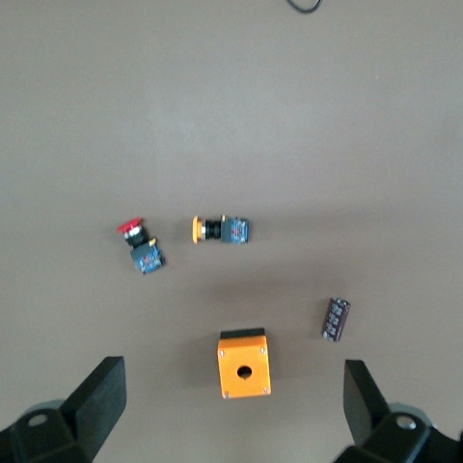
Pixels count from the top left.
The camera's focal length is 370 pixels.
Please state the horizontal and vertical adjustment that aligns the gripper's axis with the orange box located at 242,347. left: 0.015 metres / down: 0.147 metres
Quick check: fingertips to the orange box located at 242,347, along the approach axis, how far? 0.357 metres
